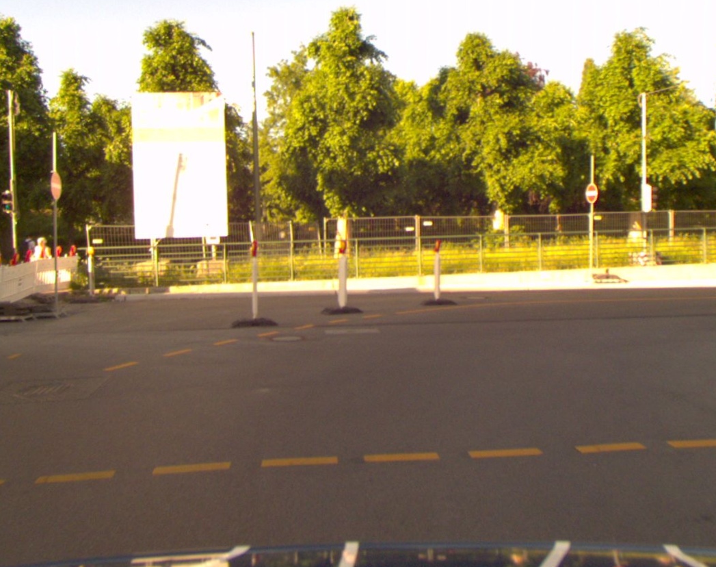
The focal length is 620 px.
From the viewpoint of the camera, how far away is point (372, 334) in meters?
10.9

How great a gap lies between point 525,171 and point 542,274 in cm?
657

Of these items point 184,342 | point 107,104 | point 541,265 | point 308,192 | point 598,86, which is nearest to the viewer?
point 184,342

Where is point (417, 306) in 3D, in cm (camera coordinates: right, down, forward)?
(149, 53, 1589)

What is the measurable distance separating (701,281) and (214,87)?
1981 centimetres

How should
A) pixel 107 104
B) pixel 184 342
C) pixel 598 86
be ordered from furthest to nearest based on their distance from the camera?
pixel 107 104, pixel 598 86, pixel 184 342

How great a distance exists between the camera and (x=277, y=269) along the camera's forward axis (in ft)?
65.4

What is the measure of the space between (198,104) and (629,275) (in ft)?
50.5

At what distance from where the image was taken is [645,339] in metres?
10.3

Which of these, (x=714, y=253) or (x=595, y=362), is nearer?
(x=595, y=362)

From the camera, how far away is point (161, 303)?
700 inches

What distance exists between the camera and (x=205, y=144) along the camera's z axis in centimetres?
2060

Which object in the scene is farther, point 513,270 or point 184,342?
point 513,270

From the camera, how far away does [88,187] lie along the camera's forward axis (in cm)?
3072

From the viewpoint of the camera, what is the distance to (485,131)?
2698 centimetres

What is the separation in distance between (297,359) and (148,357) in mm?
2246

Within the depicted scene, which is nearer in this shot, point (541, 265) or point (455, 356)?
point (455, 356)

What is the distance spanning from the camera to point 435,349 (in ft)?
31.1

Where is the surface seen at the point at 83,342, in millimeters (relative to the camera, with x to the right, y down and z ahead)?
(-4601, 961, 10499)

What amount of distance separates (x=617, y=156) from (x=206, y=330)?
72.2ft

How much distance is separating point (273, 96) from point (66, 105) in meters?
25.3

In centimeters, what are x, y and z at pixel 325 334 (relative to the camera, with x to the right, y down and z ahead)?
(-58, 85, 1102)

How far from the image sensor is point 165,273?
1844 cm
